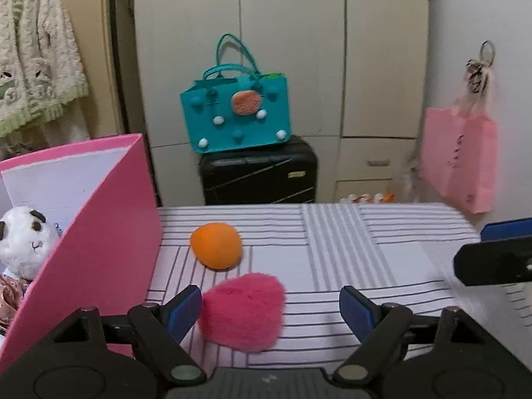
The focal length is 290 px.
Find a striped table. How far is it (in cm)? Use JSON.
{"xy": [339, 247], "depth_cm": 28.0}
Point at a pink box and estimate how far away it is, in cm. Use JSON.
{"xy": [87, 233], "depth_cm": 14.2}
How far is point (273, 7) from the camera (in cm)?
73.3
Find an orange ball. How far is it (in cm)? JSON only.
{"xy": [216, 246], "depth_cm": 23.6}
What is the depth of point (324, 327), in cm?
20.3
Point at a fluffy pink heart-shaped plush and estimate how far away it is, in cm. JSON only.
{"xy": [243, 316], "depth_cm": 17.5}
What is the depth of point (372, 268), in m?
0.26
